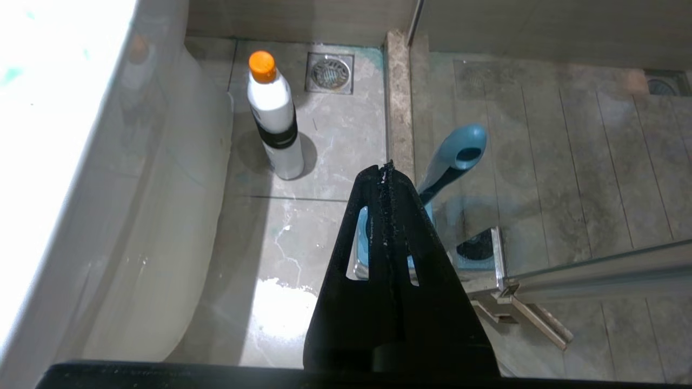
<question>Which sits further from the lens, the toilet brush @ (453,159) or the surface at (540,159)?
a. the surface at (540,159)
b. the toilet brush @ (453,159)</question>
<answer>a</answer>
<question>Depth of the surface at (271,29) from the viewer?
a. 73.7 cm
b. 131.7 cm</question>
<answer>a</answer>
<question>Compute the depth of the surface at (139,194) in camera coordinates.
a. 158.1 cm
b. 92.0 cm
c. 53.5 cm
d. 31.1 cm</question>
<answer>d</answer>
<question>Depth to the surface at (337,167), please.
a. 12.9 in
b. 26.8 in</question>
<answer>b</answer>
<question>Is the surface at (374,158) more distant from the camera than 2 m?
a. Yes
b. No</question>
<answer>b</answer>
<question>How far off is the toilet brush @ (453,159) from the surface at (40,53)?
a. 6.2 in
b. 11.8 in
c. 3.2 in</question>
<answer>b</answer>
